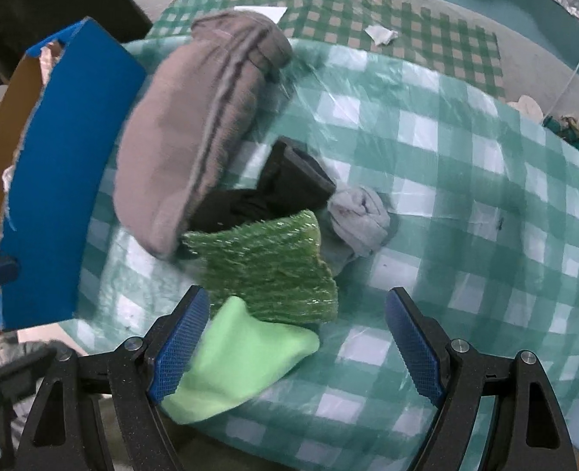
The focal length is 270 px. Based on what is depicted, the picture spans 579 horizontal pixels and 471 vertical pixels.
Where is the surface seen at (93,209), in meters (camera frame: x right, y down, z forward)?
(-0.216, -0.025, 0.234)

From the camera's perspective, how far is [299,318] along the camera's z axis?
171 mm

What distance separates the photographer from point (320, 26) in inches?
21.27

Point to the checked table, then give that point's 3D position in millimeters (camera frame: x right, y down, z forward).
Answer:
[480,210], at (154, -18, 173)

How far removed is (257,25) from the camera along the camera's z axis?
0.476 feet

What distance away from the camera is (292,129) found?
20.2 centimetres

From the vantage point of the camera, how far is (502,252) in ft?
0.551

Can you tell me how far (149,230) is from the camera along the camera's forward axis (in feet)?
0.618

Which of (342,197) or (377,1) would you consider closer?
(342,197)

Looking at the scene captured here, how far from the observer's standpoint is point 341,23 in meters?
0.537

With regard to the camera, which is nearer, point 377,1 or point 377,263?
point 377,263

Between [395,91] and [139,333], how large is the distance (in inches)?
12.66

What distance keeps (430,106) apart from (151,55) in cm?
31.0

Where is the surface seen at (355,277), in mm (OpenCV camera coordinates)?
(48, 31, 188)

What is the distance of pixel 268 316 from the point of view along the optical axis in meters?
0.176

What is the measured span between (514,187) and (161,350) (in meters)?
0.266

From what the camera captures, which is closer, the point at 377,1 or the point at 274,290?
the point at 274,290

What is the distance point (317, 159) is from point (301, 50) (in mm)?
113

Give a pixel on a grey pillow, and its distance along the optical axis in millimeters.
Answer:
(196, 123), 169 millimeters
